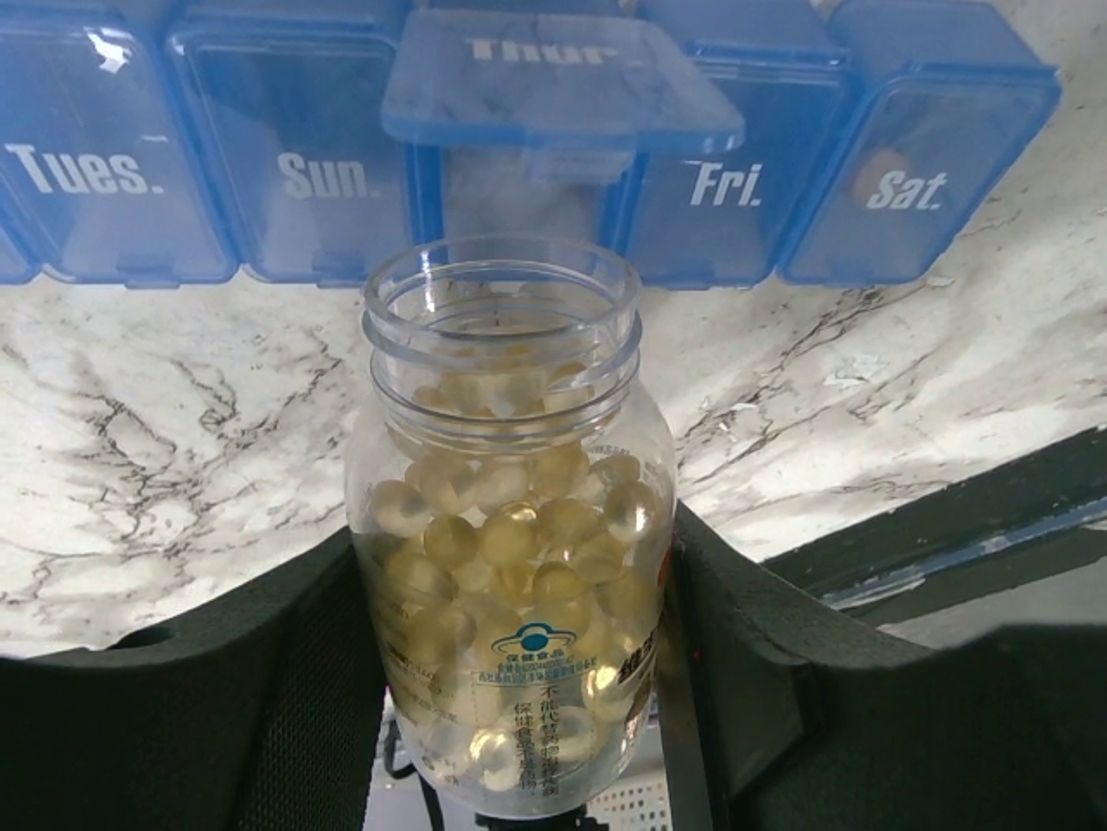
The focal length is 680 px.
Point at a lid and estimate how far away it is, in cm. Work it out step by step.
Pixel: (490, 78)
Opposite edges: (392, 77), (719, 92)
Size in pixels = √((719 - 392)² + (92 - 77)²) = 327 px
True size ≈ 2.7 cm
Depth = focal length · true size / size in pixels = 680 · 2.7 / 327 = 5.6 cm
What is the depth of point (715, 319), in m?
0.154
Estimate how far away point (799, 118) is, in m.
0.089
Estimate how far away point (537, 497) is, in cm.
9.0
